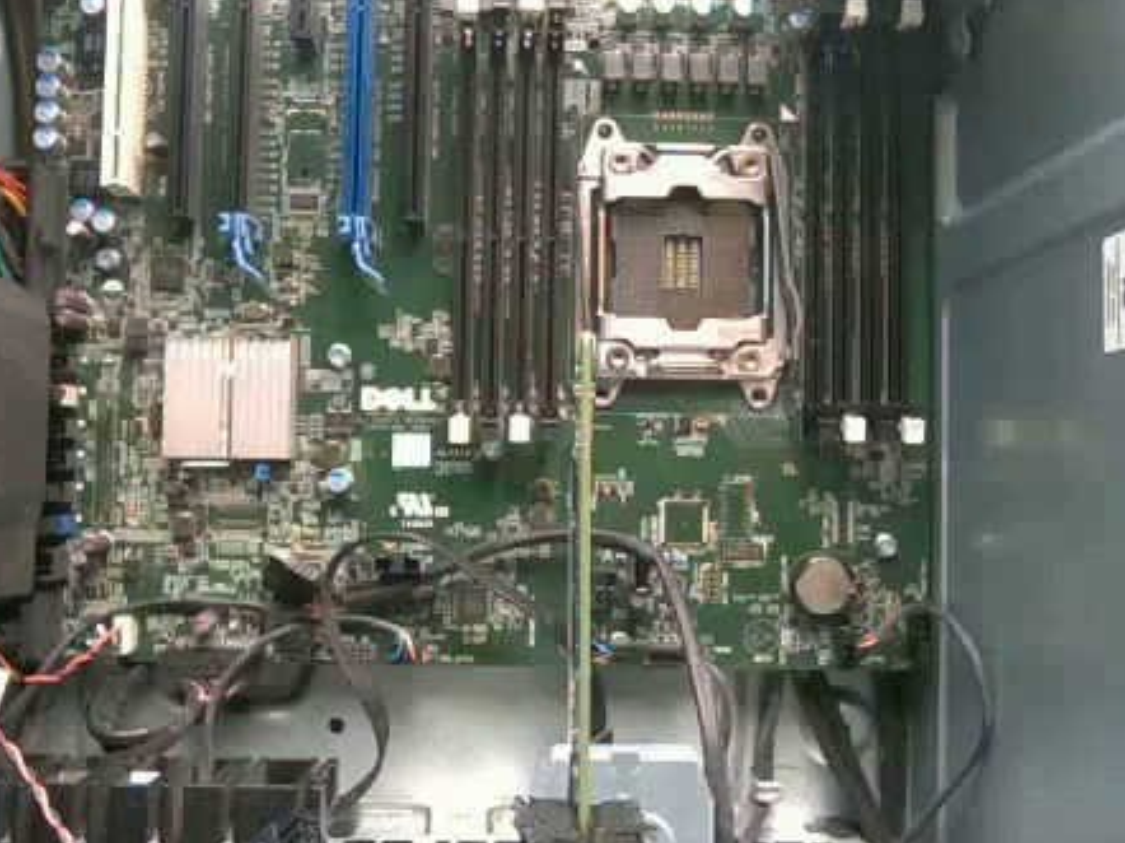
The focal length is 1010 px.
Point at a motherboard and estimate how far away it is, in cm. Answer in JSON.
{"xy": [408, 133], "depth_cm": 37.4}
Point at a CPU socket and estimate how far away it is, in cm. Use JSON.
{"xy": [683, 230], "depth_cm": 36.8}
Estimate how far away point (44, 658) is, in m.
0.356
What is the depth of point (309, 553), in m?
0.364
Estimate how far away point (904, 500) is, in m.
0.372
